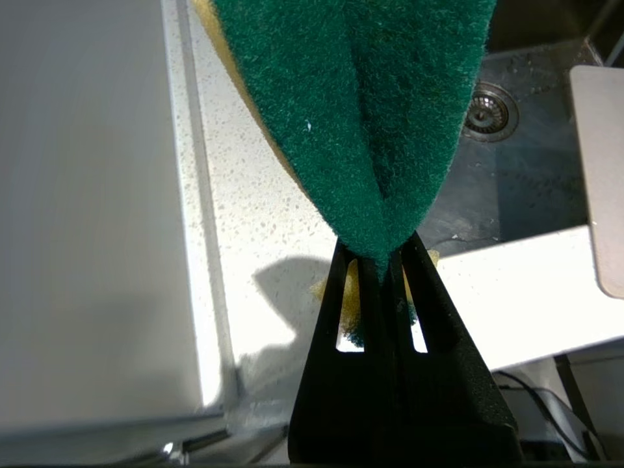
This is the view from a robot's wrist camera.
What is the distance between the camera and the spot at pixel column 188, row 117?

Roughly 370 mm

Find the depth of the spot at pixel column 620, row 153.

Roughly 392 mm

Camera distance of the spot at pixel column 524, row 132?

Roughly 665 mm

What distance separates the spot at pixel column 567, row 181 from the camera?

Roughly 626 mm

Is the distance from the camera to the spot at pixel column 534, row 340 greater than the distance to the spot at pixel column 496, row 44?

No

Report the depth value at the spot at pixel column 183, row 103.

Roughly 374 mm

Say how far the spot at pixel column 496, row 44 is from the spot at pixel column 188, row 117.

Roughly 578 mm

